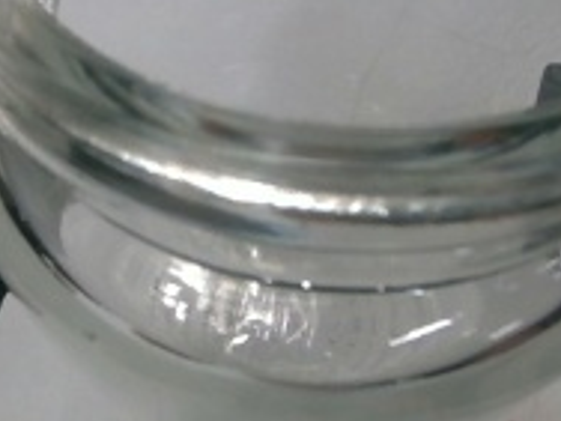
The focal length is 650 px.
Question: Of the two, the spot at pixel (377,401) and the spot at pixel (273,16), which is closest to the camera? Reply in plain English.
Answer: Should be the spot at pixel (377,401).

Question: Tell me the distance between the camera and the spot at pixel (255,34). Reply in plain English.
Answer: About 249 mm.

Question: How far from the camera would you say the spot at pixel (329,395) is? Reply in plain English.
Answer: It's roughly 72 mm from the lens.

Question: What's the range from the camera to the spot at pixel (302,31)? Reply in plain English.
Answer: Roughly 252 mm from the viewpoint.

